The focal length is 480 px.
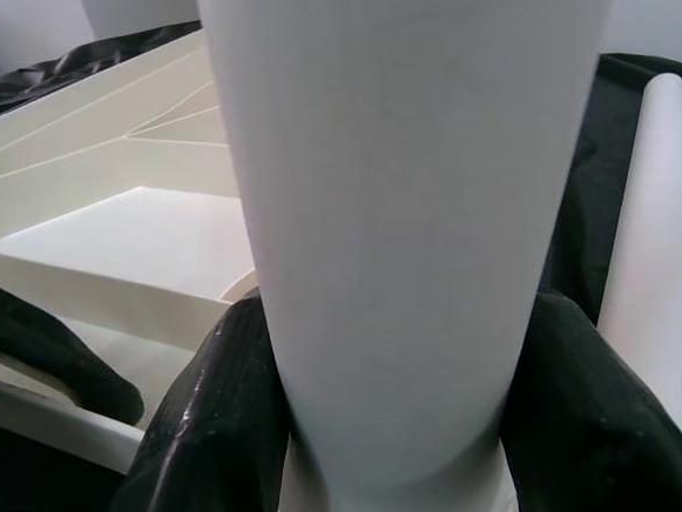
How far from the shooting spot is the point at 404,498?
6.6 centimetres

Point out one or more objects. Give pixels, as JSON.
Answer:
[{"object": "white table leg", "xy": [404, 215]}]

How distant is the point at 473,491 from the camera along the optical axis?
69 mm

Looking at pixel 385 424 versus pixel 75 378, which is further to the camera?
pixel 75 378

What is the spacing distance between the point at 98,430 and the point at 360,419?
119mm

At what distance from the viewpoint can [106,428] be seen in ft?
0.477

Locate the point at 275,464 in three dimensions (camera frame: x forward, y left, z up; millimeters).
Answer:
(63, 9, -28)

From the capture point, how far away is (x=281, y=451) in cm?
6.5

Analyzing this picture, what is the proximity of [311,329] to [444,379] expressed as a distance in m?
0.018

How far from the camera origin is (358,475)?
66 mm

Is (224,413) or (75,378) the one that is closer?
(224,413)

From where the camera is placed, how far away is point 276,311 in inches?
2.40

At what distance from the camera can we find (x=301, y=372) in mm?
63

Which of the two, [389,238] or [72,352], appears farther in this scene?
[72,352]

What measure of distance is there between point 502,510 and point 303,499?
0.034 meters

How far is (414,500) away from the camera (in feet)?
0.218

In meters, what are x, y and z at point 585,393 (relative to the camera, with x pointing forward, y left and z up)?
(0.056, -0.029, -0.017)
